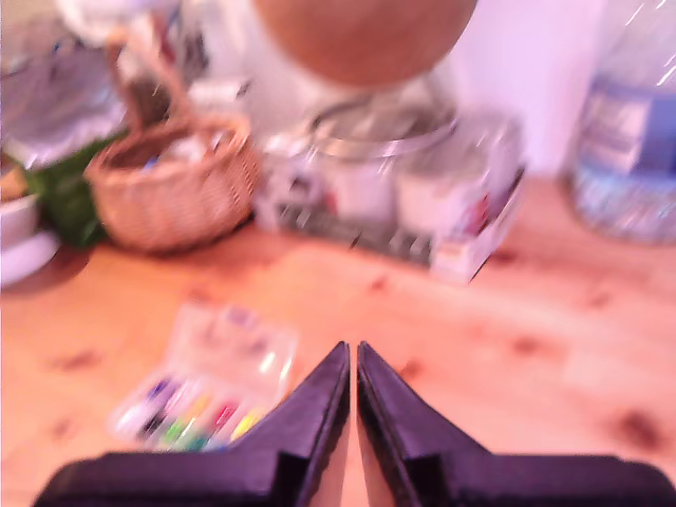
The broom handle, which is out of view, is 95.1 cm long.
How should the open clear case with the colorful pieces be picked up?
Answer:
Keep it level so nothing spills
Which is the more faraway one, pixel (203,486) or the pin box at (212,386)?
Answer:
The pin box at (212,386)
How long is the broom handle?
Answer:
95.1 cm
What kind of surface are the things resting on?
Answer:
They are on a wooden surface with visible dark knots.
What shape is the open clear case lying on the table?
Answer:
Rectangular
